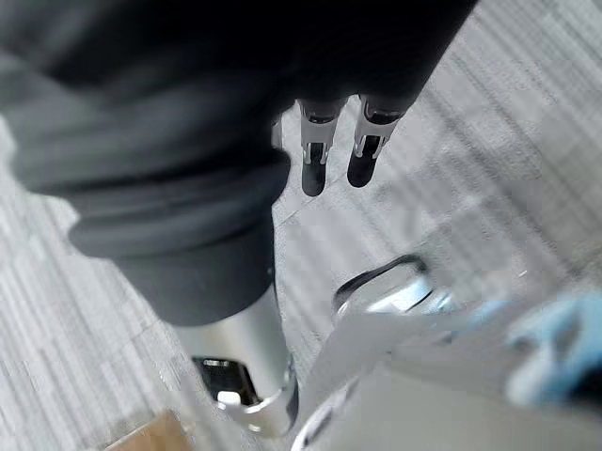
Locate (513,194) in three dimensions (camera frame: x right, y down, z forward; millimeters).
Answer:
(342, -64, 441)

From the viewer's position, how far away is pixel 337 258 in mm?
526

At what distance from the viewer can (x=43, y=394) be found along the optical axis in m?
0.858

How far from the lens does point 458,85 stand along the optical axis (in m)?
0.468

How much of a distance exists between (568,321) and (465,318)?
45mm

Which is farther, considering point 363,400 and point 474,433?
point 363,400

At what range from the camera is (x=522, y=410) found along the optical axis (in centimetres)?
10.1

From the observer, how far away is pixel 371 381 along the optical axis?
5.64 inches

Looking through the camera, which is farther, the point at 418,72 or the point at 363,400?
the point at 363,400

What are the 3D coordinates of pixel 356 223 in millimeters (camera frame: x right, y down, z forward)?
(114, -23, 515)

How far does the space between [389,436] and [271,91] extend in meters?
0.135

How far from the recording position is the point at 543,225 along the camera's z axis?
1.404 ft

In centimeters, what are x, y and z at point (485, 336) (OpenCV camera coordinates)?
(9.3, 4.9, 13.7)

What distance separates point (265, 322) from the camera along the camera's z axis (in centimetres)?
6.9

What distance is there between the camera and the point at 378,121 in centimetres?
12.5

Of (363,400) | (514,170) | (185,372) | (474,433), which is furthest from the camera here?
(185,372)

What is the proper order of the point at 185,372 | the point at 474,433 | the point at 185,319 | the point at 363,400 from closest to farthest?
the point at 185,319, the point at 474,433, the point at 363,400, the point at 185,372

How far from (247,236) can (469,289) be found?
19.36 inches

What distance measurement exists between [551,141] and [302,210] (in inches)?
15.98

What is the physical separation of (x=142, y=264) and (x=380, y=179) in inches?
19.39

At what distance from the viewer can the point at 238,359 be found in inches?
2.66

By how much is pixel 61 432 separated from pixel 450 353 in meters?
1.161

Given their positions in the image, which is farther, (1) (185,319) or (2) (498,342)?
(2) (498,342)
